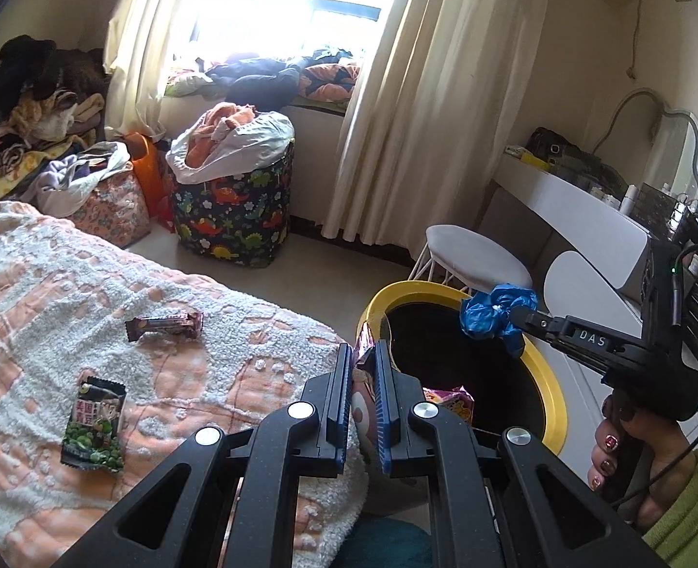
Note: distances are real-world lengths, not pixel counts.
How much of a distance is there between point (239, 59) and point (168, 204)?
33.87 inches

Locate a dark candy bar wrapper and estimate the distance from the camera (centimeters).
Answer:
[165, 324], 23.8 centimeters

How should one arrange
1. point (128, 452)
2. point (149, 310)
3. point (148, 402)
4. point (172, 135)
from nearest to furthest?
point (128, 452)
point (148, 402)
point (149, 310)
point (172, 135)

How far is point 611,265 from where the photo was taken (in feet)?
1.437

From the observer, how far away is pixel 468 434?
0.213ft

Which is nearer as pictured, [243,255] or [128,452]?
[128,452]

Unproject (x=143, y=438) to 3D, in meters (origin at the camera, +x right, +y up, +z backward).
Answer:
(-0.152, -0.113, -0.159)

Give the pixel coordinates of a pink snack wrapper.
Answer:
(364, 345)

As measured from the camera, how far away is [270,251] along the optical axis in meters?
1.203

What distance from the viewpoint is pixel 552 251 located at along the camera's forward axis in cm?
119.7

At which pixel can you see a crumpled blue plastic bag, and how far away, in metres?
[493, 311], 0.247 metres

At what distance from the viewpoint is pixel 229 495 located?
5.7cm

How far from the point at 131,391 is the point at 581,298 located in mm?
783

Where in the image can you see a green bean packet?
(95, 422)

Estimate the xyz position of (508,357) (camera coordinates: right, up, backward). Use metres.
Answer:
(0.220, -0.102, -0.363)

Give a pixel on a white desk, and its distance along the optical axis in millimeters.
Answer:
[577, 216], 585 millimeters

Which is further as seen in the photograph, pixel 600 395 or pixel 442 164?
pixel 442 164

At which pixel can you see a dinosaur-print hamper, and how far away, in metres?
(233, 211), 1.000 metres

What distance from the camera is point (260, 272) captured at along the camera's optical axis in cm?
119.4

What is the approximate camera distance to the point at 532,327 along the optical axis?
0.210 m

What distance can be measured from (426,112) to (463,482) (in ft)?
4.121

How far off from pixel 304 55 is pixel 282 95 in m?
0.362

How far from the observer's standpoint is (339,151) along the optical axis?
1.145 metres
